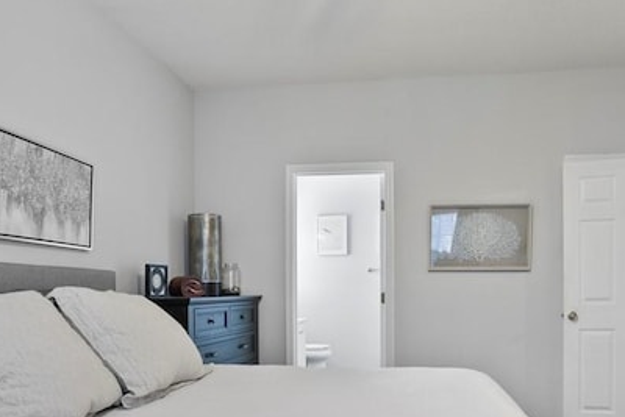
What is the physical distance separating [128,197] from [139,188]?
152 millimetres

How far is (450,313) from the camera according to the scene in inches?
149

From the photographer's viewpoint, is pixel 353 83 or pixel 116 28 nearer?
pixel 116 28

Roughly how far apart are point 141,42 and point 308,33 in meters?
1.06

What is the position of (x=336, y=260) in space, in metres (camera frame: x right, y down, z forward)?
(0.27, 0.55, 5.59)

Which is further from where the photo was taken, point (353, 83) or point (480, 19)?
point (353, 83)

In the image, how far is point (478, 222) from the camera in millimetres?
3805

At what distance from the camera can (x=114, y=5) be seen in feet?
9.76

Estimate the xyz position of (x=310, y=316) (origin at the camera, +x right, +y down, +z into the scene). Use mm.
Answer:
(-14, 1149, 5612)

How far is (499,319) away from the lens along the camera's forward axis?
3.72m

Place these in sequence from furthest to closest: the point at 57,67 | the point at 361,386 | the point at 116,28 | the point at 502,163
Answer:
the point at 502,163 → the point at 116,28 → the point at 57,67 → the point at 361,386

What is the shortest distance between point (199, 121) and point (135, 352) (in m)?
2.81

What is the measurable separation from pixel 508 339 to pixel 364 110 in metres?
2.01

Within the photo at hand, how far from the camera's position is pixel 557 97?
377 cm

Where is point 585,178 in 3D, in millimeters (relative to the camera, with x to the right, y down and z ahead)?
(1897, -206, 3561)

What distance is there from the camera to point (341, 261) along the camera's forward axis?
18.3ft

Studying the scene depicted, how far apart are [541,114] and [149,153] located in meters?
2.75

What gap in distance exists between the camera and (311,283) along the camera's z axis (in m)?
5.63

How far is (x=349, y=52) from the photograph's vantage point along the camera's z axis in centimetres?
352

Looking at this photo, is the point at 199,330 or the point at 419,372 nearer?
the point at 419,372

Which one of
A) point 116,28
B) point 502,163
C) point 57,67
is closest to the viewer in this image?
point 57,67

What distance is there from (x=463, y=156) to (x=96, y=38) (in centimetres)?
249

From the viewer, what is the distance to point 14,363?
1.36 meters
